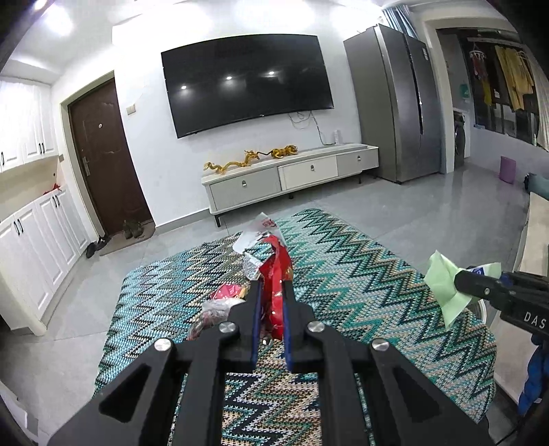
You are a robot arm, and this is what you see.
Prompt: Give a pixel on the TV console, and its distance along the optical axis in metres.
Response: (292,175), 1.81 m

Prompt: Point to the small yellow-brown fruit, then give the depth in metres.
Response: No small yellow-brown fruit in view, so I can't say.

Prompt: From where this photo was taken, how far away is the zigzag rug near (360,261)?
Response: It's about 0.37 m away.

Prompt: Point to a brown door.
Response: (103,154)

